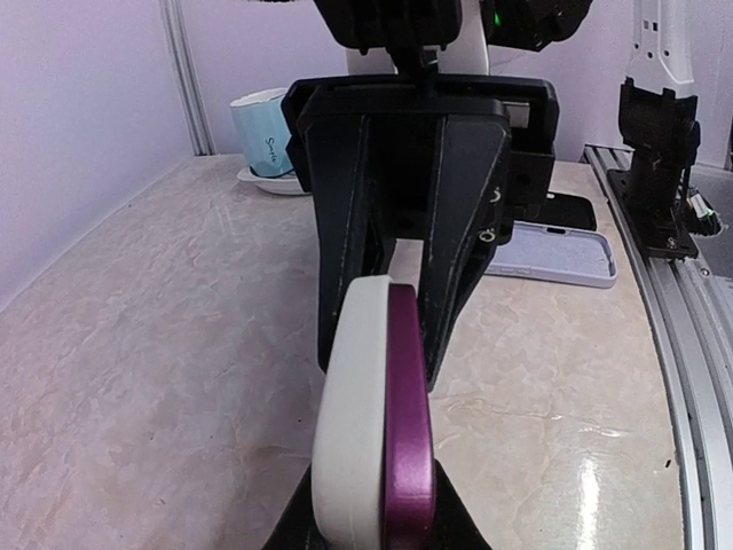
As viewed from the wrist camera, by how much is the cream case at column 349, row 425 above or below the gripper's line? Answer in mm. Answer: up 37 mm
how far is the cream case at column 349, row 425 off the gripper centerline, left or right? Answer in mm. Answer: left 4 mm
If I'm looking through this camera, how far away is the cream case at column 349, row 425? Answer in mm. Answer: about 64 mm
